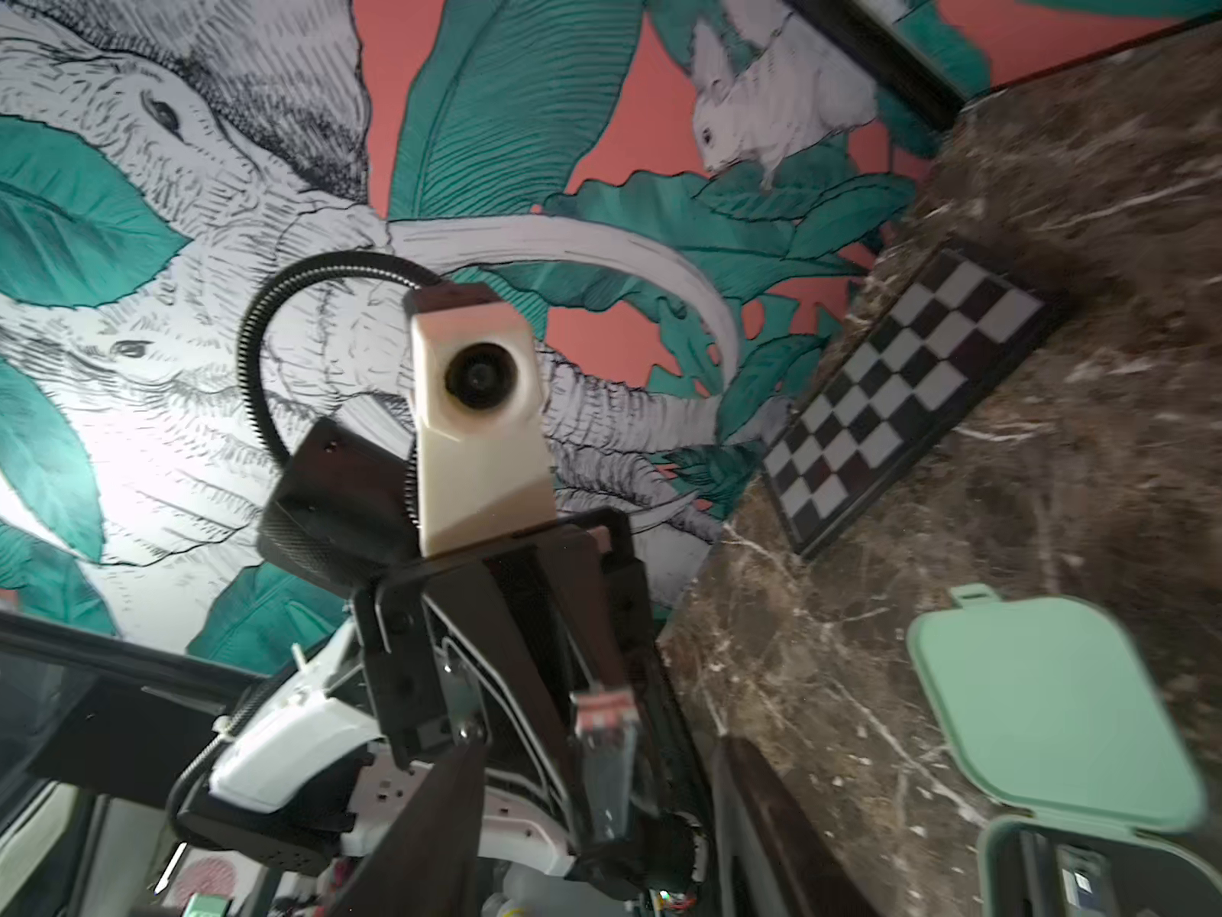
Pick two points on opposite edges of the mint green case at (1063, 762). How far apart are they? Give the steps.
Physical size ≈ 10.6 cm
Edge pixels: (979, 787), (1175, 731)
Apparent size = √((1175 - 979)² + (787 - 731)²) = 204 px
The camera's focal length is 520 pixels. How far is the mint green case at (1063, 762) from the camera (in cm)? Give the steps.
Depth = focal length · physical size / apparent size = 520 · 10.6 / 204 = 27.0 cm
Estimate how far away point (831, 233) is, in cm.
64.1
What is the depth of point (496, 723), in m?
0.15
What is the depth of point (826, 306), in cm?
67.1
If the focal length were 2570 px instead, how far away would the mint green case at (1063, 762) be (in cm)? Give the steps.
Depth = focal length · physical size / apparent size = 2570 · 10.6 / 204 = 133.5 cm
